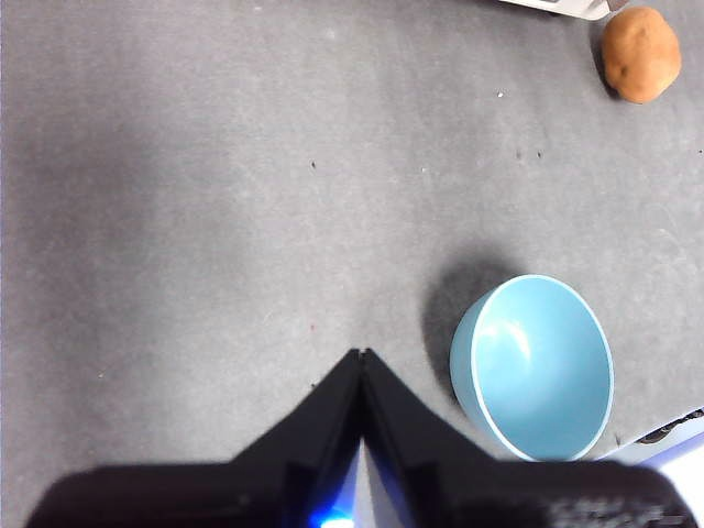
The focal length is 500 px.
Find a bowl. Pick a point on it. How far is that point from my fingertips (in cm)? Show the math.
Where the fingertips would meet: at (364, 384), depth ~ 12.3 cm
Bowl: at (534, 369), depth ~ 37.3 cm
Forward = object depth - fingertip depth = 37.3 - 12.3 = 25.0 cm
Right of the fingertips ~ 12.8 cm
Down from the fingertips ~ 4.8 cm
Total distance = sqrt(forward**2 + right**2 + down**2) = sqrt(25.0**2 + 12.8**2 + 4.8**2) = 28.5 cm
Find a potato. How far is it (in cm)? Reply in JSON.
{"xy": [640, 53], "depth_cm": 46.4}
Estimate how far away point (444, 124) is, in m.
0.396
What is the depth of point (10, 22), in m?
0.275
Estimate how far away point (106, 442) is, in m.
0.256
